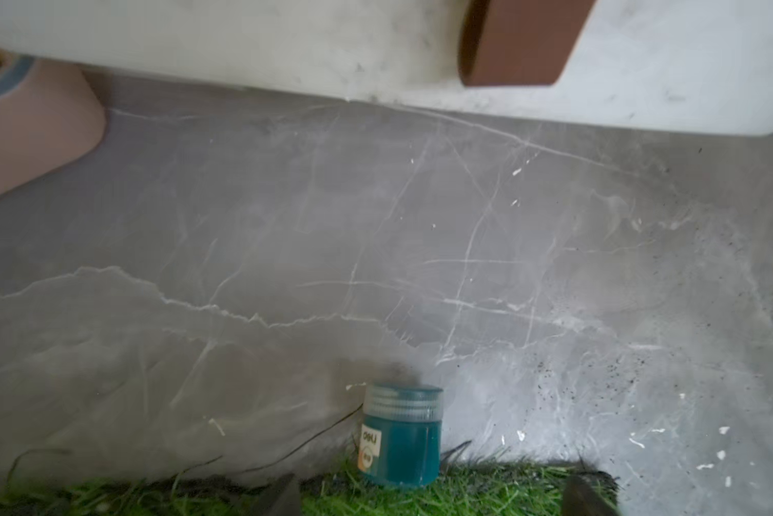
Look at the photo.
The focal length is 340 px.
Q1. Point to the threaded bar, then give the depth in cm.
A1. not in this picture

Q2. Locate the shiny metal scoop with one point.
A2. not in frame

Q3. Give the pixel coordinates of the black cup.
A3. no black cup in this image

